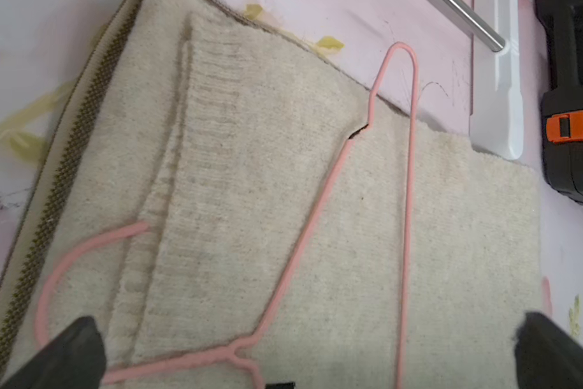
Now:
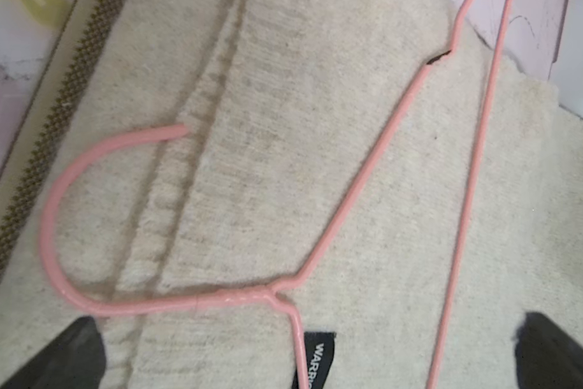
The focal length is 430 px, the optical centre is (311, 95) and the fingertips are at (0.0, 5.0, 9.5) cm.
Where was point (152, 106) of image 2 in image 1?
[118, 211]
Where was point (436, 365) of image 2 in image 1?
out of view
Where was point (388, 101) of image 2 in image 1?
[316, 175]
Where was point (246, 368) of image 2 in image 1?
out of view
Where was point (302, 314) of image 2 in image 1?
[262, 368]
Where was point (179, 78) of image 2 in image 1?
[137, 185]
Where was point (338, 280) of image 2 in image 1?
[291, 335]
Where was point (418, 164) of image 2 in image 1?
[351, 222]
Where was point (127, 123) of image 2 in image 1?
[99, 227]
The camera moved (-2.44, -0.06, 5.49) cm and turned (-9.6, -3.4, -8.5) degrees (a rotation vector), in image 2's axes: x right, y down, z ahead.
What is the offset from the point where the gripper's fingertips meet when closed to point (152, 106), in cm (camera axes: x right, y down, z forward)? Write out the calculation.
Match in image 1: (118, 211)
Lens distortion: small
Corrected for the turn = (118, 211) rotated by (9.6, 3.4, 8.5) degrees = (143, 109)
Parallax in x = 143 − 152 = -9 px, too small to triangulate
Depth ≈ 15.1 cm
Right of the camera = (x − centre x) × depth ÷ focal length = (152 − 311) × 15.1 ÷ 430 = -5.6 cm
Down from the camera = (y − centre y) × depth ÷ focal length = (106 − 95) × 15.1 ÷ 430 = 0.4 cm
From the fingertips = (right, down, depth) − fingertips = (-5.6, 0.4, 15.1) − (0.0, 5.0, 9.5) = (-5.6, -4.6, 5.6) cm
Between the fingers? no
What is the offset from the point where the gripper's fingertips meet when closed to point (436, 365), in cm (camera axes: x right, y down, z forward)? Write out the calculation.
Match in image 1: out of view, so can't triangulate
Depth ≈ 25.2 cm
Right of the camera ≈ 7.4 cm
Down from the camera ≈ 14.8 cm
From the fingertips = (right, down, depth) − fingertips = (7.4, 14.8, 25.2) − (0.0, 5.0, 9.5) = (7.4, 9.8, 15.7) cm
Between the fingers? no
